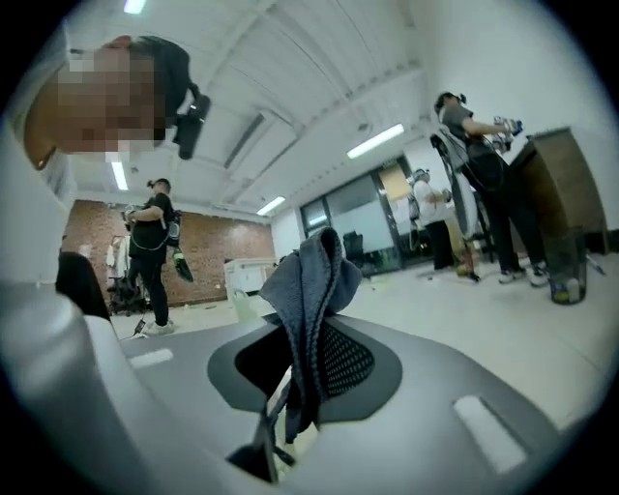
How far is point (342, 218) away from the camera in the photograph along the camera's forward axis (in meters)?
3.99

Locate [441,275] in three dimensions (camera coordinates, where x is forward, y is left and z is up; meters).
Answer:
(1.389, -1.596, -0.398)

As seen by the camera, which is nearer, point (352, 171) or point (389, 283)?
point (389, 283)

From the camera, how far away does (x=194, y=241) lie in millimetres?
3226

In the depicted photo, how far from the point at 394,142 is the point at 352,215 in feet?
6.75

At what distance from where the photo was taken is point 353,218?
12.438 ft

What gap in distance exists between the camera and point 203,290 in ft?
10.02

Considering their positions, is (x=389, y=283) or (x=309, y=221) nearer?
(x=389, y=283)

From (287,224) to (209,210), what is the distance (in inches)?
97.63

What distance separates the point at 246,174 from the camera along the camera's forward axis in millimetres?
2962

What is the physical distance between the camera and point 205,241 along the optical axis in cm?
346.4

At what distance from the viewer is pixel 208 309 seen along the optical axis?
6.624ft

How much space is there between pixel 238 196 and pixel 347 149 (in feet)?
9.92

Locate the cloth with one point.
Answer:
(310,289)

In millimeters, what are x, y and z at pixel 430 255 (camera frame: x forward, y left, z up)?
(2564, -2568, -286)

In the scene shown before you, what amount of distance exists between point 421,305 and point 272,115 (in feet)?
9.85

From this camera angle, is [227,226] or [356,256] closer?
[356,256]

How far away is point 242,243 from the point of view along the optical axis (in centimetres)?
433.6
